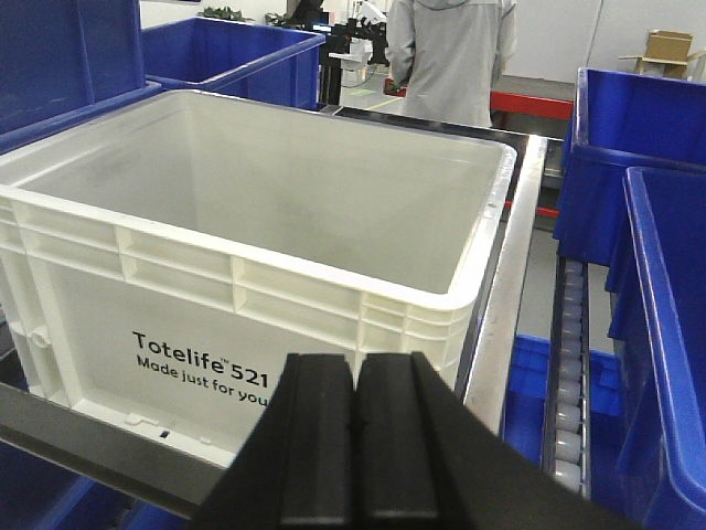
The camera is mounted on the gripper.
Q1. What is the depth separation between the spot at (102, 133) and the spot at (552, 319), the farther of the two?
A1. ~0.151 metres

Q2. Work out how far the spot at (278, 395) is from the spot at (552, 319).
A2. ~0.637 metres

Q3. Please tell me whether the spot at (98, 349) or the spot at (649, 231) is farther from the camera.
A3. the spot at (649, 231)

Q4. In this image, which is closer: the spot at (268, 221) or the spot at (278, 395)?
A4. the spot at (278, 395)

